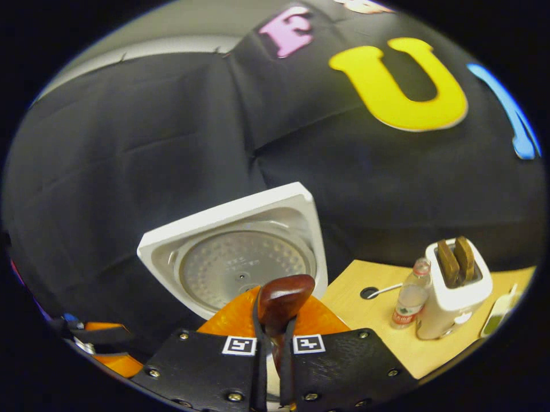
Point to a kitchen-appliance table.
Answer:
(380, 337)

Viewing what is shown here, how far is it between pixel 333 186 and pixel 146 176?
0.76m

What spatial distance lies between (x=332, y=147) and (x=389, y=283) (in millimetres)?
487

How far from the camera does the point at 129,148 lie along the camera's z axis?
1.915ft

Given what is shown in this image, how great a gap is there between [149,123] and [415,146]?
3.245ft

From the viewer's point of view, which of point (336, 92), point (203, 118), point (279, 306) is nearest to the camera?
point (279, 306)

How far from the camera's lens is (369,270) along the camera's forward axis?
0.52m

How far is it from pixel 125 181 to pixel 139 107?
15.75 inches

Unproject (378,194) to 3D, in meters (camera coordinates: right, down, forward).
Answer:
(0.287, -0.036, 0.452)

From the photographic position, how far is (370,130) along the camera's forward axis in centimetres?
39.4

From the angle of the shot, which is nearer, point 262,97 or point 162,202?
point 262,97

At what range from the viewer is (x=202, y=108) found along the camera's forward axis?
608 millimetres

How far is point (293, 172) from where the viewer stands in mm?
557

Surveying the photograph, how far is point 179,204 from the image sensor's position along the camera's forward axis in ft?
2.46

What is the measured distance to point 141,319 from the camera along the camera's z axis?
566mm

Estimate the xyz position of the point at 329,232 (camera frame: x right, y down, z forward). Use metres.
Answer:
(0.175, 0.094, 0.564)

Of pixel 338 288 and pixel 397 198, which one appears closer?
pixel 397 198

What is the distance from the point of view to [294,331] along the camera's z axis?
0.07m
